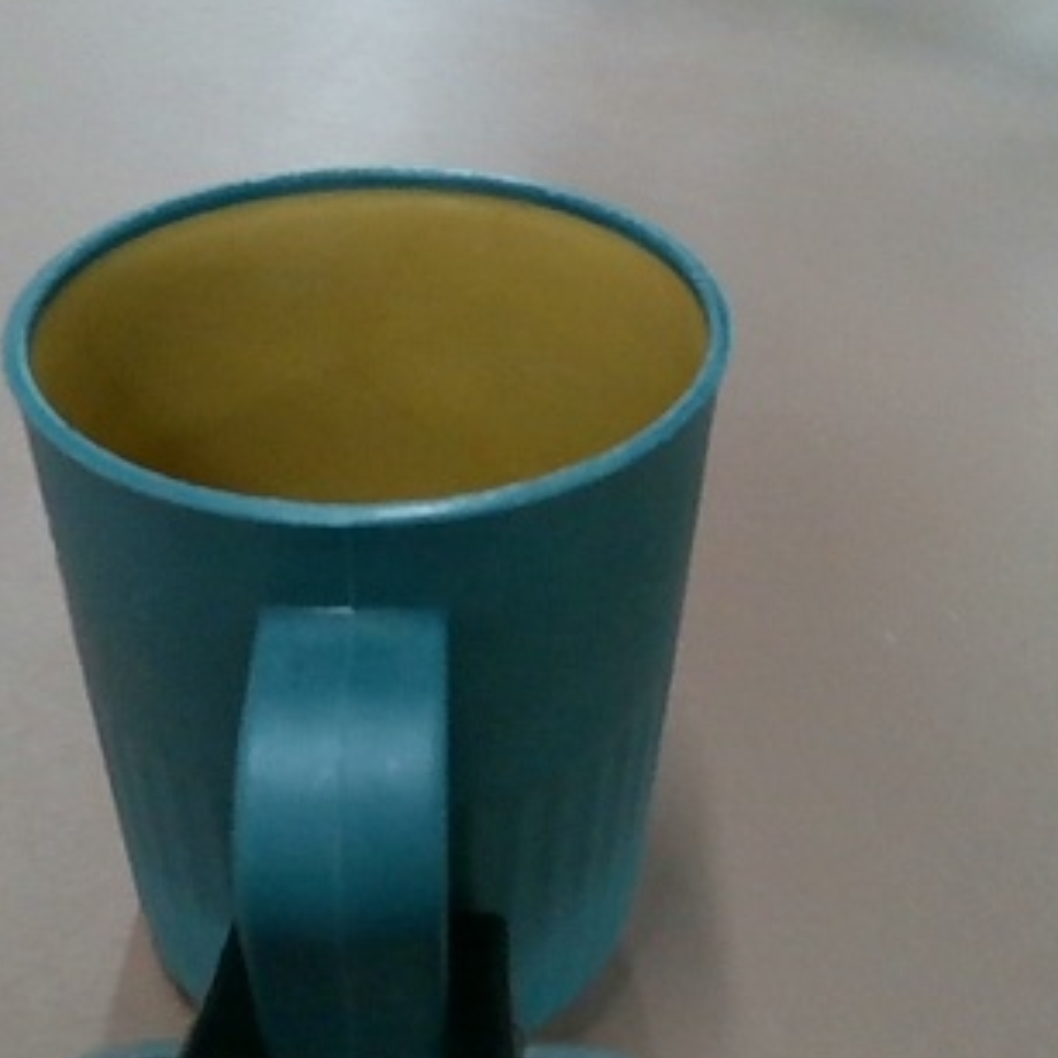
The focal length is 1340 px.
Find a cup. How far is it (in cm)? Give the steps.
Location: (367, 422)
Opposite edges: (324, 173), (535, 1022)
Span in the image = √((535 - 324)² + (1022 - 173)²) = 875 px
True span ≈ 11.1 cm
Depth = focal length · true span / span in the image = 1340 · 11.1 / 875 = 17.0 cm
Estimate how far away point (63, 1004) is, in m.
0.18
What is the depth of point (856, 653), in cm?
28.6
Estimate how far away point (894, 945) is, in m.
0.22
